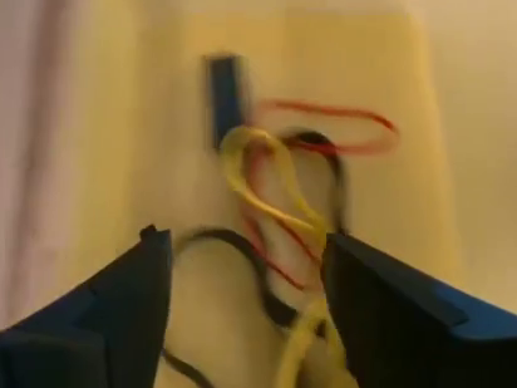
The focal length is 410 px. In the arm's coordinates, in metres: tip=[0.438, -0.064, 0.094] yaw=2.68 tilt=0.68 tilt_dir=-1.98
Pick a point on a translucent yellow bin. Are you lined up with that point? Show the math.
Translucent yellow bin: pixel (474, 202)
Where the gripper would land if lowered vertically: (243, 272)
Error right in the image: about 0.118 m
Error up in the image: about 0.035 m
Image right, in the arm's axes = (cos(yaw), sin(yaw)) = (cos(2.68), sin(2.68)) = (-0.895, 0.445)
Image up, in the arm's axes = (-sin(yaw), cos(yaw)) = (-0.445, -0.895)
Move = error right * image right + error up * image up = 0.118 * (-0.895, 0.445) + 0.035 * (-0.445, -0.895) = (-0.121, 0.021) m
Target = tip + move = (0.438, -0.064) + (-0.121, 0.021) = (0.317, -0.043) m
Length of the move = sqrt((-0.121)^2 + 0.021^2) = 0.123 m
Lined up (within 0.02 m)? 0.123 >= 0.02, so no
